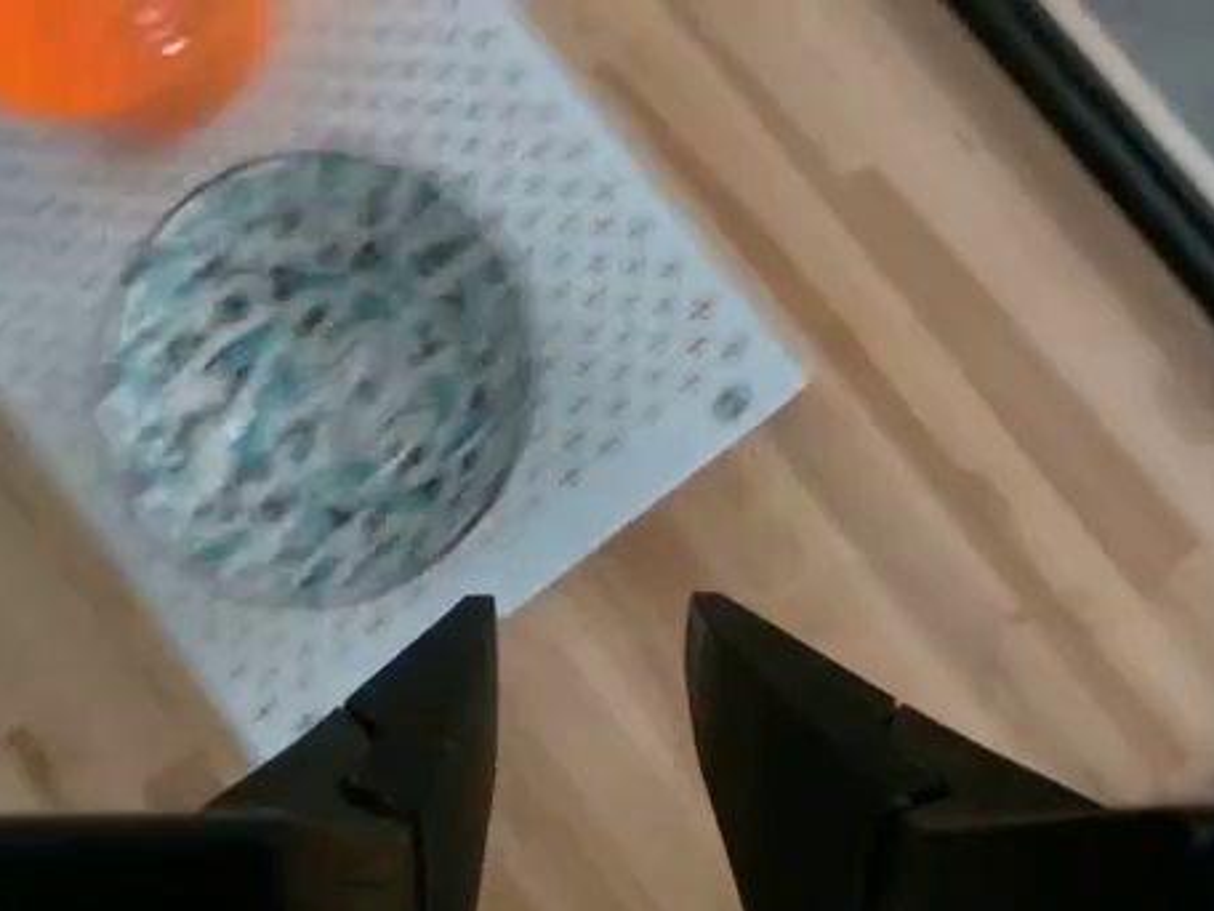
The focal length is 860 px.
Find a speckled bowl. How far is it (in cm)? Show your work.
Location: (320, 376)
Edges: (116, 345), (527, 418)
Apparent size = √((527 - 116)² + (418 - 345)²) = 417 px
Actual size ≈ 14.5 cm
Depth = focal length · actual size / apparent size = 860 · 14.5 / 417 = 29.9 cm
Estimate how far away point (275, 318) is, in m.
0.278
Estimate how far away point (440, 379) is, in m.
0.275
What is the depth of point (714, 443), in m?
0.270
